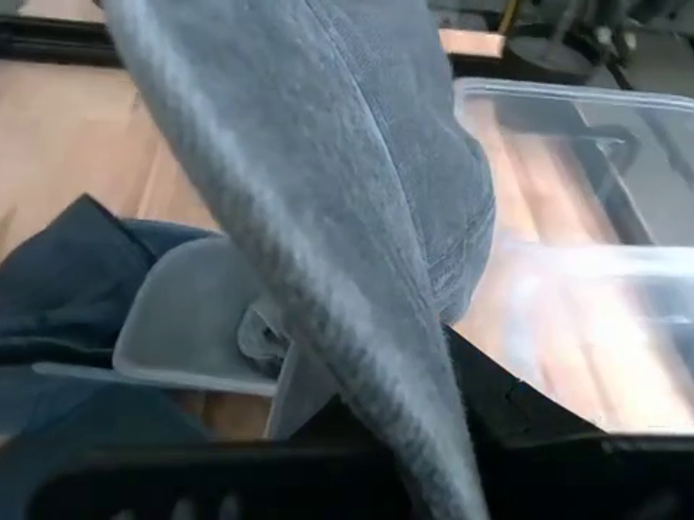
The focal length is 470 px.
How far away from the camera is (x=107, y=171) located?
49.4 cm

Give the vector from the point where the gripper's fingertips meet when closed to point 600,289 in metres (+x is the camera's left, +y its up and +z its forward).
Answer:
(-0.140, 0.001, 0.174)

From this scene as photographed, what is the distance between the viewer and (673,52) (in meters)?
2.80

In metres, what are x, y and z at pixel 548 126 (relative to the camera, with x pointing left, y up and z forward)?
(-0.178, 0.118, 0.403)

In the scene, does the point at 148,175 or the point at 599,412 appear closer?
the point at 599,412

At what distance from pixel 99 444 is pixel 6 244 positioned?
224 mm

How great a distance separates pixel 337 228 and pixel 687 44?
3.86 m

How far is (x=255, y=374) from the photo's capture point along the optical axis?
333 millimetres

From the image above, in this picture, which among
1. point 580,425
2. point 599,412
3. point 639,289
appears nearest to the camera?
point 580,425

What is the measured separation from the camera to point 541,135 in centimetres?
41.0

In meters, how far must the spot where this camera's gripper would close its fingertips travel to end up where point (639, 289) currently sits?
0.24

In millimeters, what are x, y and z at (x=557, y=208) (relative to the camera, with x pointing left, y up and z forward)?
(-235, 57, 508)

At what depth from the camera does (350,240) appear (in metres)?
0.07

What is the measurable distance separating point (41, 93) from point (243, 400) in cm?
45.8

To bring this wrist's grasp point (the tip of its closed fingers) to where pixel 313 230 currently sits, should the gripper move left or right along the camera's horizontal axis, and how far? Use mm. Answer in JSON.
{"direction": "left", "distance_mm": 23}

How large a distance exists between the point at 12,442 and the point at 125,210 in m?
0.22

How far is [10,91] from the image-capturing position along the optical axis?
56.1 centimetres

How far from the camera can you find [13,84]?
0.57 meters

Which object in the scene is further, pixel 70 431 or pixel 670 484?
pixel 70 431

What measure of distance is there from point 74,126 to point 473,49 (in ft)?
1.75

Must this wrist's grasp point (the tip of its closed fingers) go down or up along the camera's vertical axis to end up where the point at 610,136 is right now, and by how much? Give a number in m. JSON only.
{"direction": "up", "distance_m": 0.135}

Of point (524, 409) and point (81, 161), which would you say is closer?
point (524, 409)

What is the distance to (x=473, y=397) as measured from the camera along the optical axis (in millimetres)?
69

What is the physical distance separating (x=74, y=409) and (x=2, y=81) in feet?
1.49

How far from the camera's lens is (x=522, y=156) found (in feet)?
1.84

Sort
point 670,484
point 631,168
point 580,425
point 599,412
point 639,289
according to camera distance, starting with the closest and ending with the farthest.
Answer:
point 670,484 < point 580,425 < point 639,289 < point 599,412 < point 631,168

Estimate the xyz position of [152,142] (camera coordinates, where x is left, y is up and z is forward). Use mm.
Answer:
(210, 128, 527)
